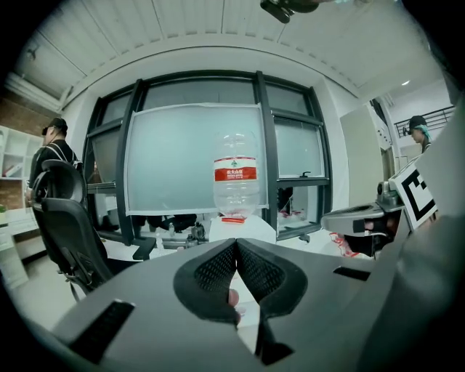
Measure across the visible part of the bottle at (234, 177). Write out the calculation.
Physical size ≈ 20.0 cm
Edges: (214, 179), (258, 176)
Size in pixels = √((258 − 214)² + (179 − 176)²) = 44 px
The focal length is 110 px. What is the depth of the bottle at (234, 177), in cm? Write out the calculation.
Depth = focal length × physical size / size in pixels = 110 × 20.0 / 44 = 50.0 cm
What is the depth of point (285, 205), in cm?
160.5
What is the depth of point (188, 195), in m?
1.05
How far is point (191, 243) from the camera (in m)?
0.87
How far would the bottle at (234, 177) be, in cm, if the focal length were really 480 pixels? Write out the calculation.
Depth = focal length × physical size / size in pixels = 480 × 20.0 / 44 = 218.2 cm
